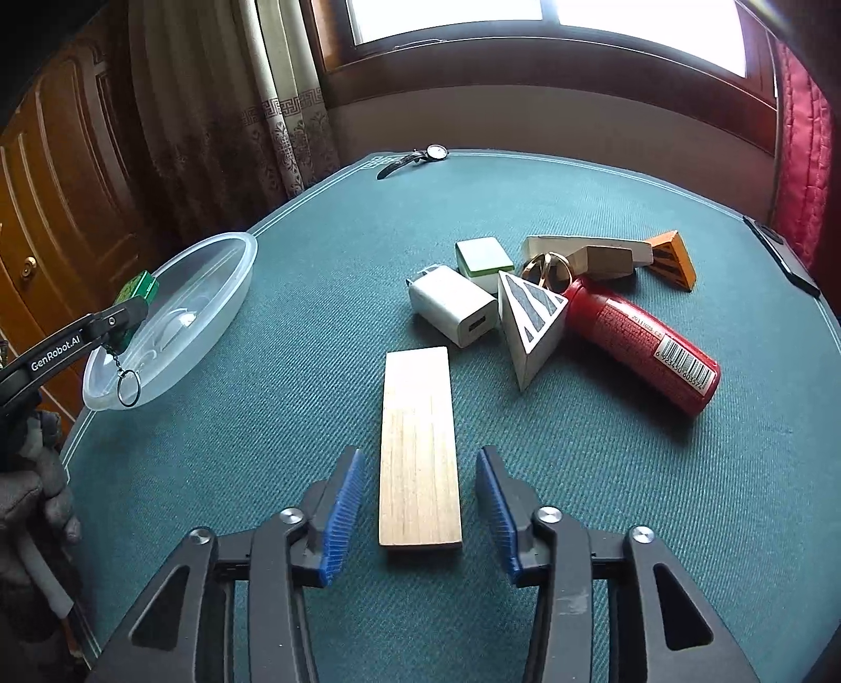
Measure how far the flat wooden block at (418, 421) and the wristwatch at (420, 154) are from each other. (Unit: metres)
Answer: 0.433 m
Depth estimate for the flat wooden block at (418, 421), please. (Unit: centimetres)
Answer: 13.2 cm
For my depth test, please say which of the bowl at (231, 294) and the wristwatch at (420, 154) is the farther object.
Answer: the wristwatch
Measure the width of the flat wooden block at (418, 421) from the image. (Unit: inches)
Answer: 1.2 in
